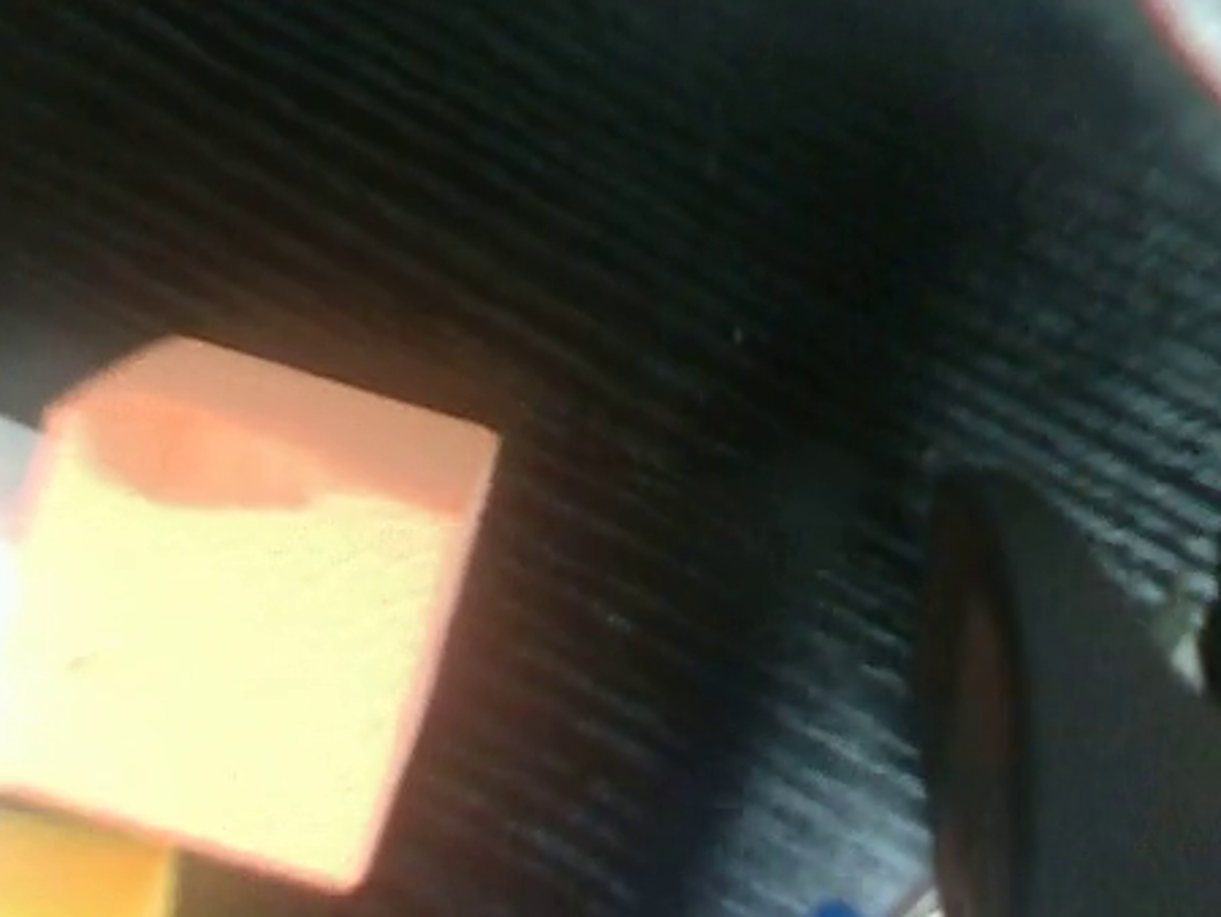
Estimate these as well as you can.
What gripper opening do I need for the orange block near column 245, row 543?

About 37 millimetres

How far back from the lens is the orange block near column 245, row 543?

About 139 millimetres

